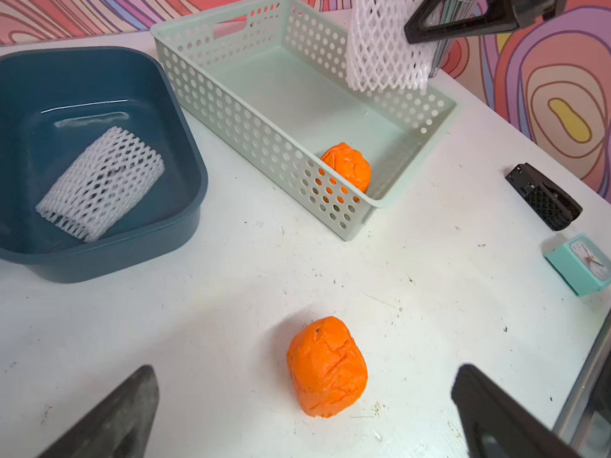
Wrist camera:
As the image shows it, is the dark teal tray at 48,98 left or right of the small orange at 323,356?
left
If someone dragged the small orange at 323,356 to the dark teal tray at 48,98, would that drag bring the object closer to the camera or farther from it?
farther
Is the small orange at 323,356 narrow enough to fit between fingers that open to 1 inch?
no
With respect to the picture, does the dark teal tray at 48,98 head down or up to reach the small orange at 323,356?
down
